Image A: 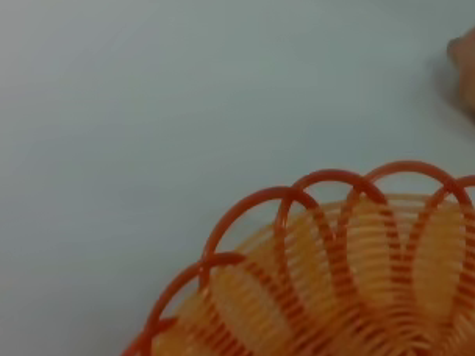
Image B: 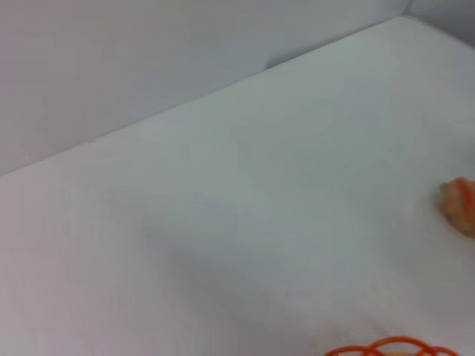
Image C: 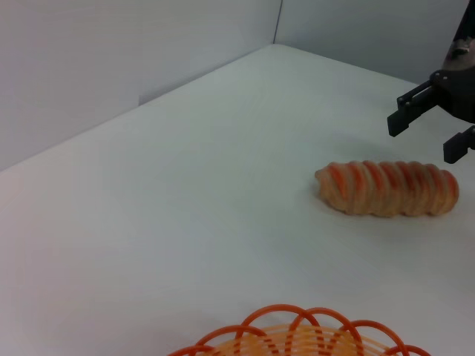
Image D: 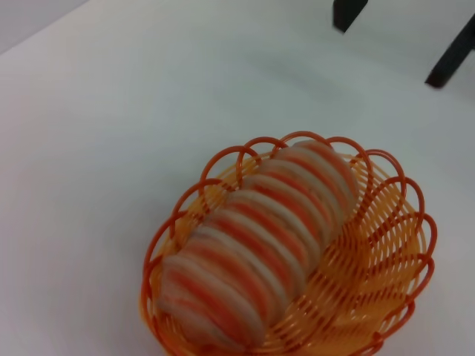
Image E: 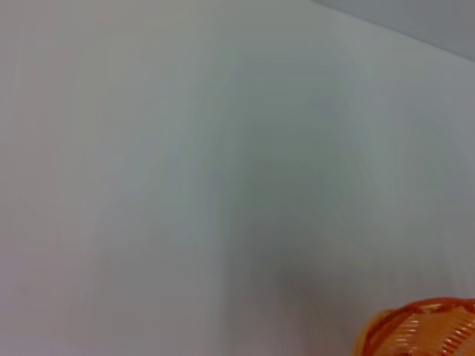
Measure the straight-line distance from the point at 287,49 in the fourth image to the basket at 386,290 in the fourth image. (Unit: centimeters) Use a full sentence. A string stretched from the point at 287,49 in the fourth image to the basket at 386,290 in the fourth image would measure 26.3 cm.
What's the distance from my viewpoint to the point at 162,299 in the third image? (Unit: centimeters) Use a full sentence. Relative to the camera, the point at 162,299 in the third image sits at a depth of 31.6 cm.
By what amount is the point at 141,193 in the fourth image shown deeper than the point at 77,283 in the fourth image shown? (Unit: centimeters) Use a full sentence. Along the optical axis, the point at 141,193 in the fourth image shown lies beyond the point at 77,283 in the fourth image shown by 4.5 cm.
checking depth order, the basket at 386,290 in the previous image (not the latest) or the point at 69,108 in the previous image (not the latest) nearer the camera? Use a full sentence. Of the basket at 386,290 in the previous image (not the latest) and the point at 69,108 in the previous image (not the latest), the lower depth value goes to the basket at 386,290 in the previous image (not the latest).
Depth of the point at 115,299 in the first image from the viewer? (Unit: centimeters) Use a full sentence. The camera is separated from the point at 115,299 in the first image by 30.8 cm.
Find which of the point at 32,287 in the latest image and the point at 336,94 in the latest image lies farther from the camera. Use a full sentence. Comparing how far the point at 32,287 in the latest image and the point at 336,94 in the latest image are from the camera, the farther is the point at 336,94 in the latest image.
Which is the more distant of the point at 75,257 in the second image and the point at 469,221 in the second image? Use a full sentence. Of the point at 75,257 in the second image and the point at 469,221 in the second image, the more remote from the camera is the point at 469,221 in the second image.
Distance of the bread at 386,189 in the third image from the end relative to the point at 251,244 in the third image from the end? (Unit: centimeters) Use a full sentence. Between the point at 251,244 in the third image from the end and the bread at 386,189 in the third image from the end, the distance is 13.6 cm.
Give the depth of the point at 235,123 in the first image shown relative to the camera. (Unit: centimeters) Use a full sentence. Measured from the camera, the point at 235,123 in the first image shown is 38.0 cm away.
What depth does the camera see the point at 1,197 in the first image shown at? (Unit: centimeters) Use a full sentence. The camera is separated from the point at 1,197 in the first image shown by 33.3 cm.
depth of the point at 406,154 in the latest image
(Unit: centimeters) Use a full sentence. The camera depth at the point at 406,154 in the latest image is 35.8 cm.
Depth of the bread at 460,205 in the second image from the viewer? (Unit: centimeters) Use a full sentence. The bread at 460,205 in the second image appears at a camera distance of 41.1 cm.
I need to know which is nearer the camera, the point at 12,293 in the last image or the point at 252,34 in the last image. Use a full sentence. Of the point at 12,293 in the last image and the point at 252,34 in the last image, the lower depth value goes to the point at 12,293 in the last image.
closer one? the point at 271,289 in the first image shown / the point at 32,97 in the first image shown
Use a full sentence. Comparing how far the point at 271,289 in the first image shown and the point at 32,97 in the first image shown are from the camera, the nearer is the point at 271,289 in the first image shown.
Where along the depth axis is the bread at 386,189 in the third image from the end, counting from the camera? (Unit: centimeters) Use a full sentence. The estimated depth of the bread at 386,189 in the third image from the end from the camera is 41.0 cm.
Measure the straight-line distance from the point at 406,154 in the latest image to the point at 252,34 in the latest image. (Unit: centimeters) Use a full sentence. distance from the point at 406,154 in the latest image to the point at 252,34 in the latest image is roughly 15.3 cm
